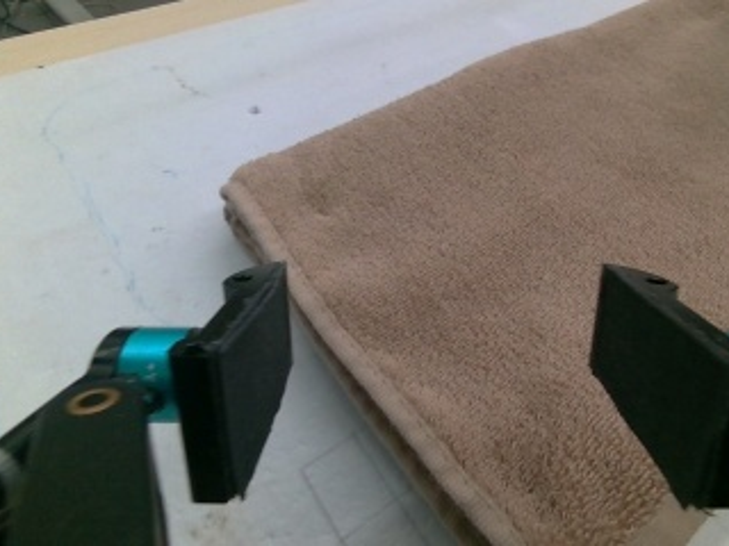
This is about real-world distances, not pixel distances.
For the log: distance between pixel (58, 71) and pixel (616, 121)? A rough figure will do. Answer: 29 cm
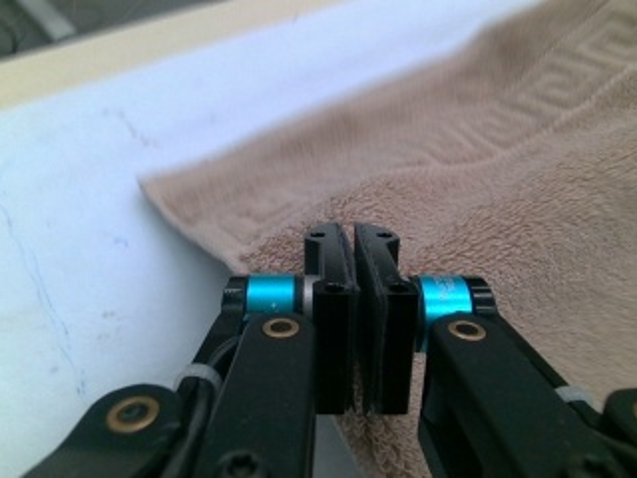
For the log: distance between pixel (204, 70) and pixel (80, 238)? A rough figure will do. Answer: 13 cm
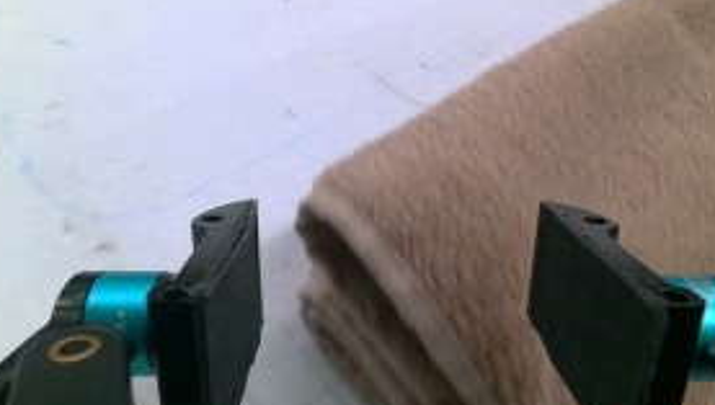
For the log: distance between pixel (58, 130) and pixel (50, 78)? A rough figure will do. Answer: 3 cm
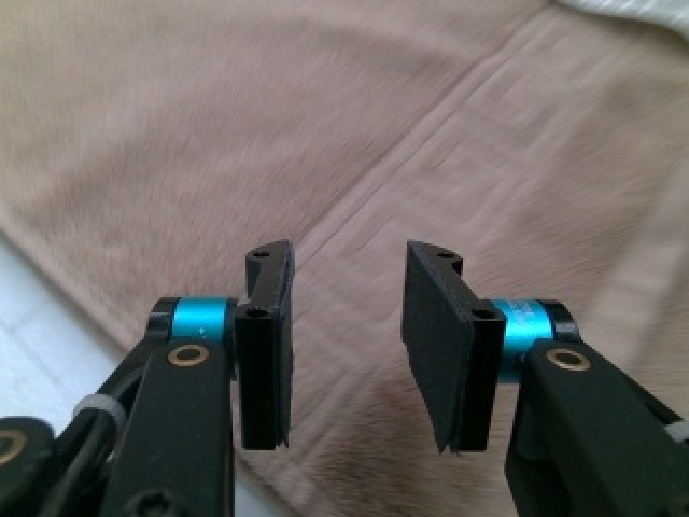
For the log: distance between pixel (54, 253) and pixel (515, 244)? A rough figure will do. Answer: 16 cm
